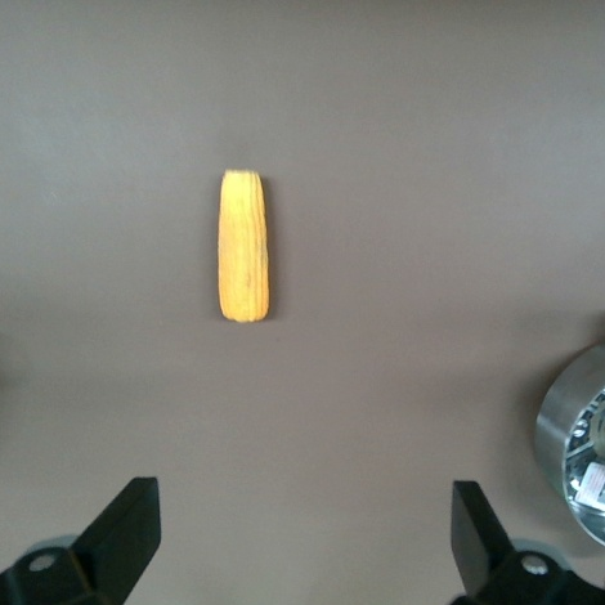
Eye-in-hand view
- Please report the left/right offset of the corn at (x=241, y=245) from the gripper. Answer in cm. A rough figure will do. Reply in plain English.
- The TCP must translate sideways to align with the corn at (x=241, y=245), by 9 centimetres left.
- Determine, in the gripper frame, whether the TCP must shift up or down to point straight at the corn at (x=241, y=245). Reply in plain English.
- For pointing at the corn at (x=241, y=245), the required vertical shift in gripper coordinates is up.
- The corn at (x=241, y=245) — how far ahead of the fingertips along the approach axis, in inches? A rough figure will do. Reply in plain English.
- Counting only the direction the gripper points, the corn at (x=241, y=245) is ahead of the jaw tips by 13 inches.
